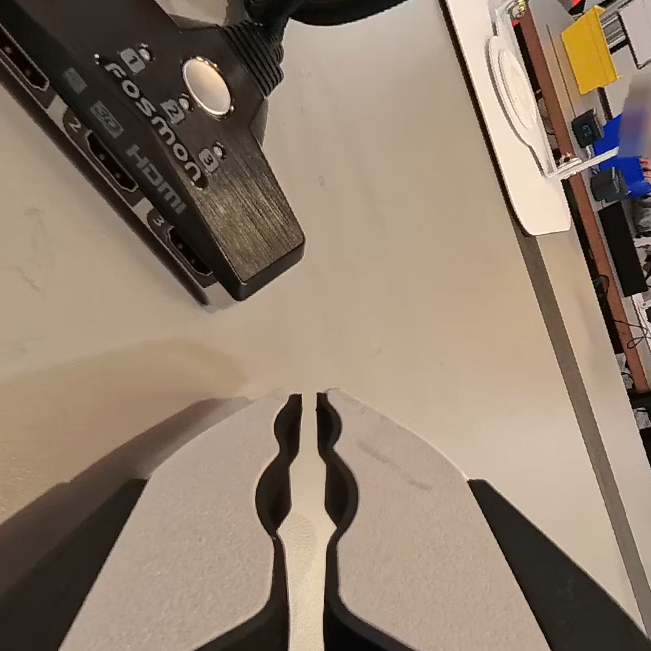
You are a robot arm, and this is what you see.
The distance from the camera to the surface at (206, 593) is 6.8 centimetres.
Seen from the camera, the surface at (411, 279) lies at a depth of 25.4 centimetres.
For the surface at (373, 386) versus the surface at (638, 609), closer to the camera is the surface at (373, 386).
